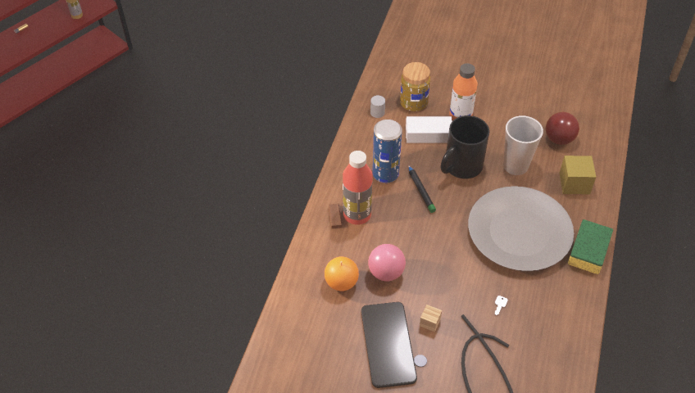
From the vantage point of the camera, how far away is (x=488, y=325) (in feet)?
4.873

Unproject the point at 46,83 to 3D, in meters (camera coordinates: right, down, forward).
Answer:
(-1.123, -0.423, 3.175)

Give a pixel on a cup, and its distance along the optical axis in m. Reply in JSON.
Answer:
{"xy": [518, 150], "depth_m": 1.628}

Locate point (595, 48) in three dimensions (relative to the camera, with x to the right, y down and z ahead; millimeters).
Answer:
(561, -335, 1926)

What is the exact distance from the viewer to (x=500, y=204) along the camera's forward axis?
163.9 centimetres

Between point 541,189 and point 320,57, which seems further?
point 320,57

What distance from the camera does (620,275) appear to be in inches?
104.55

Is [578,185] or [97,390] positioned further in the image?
[97,390]

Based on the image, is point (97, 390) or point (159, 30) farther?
point (159, 30)

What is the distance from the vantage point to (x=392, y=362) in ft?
4.700

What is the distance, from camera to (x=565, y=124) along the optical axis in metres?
1.696

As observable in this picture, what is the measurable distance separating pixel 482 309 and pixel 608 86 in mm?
650

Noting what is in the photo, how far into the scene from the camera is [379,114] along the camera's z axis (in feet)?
5.861

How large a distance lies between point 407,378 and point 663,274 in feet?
5.010

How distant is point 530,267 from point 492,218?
0.436 ft

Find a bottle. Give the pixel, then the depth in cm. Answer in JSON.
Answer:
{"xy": [357, 189], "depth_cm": 153.8}

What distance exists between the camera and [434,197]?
5.452 ft

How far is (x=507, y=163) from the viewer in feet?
5.513

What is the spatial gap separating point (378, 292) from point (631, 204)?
5.193 feet
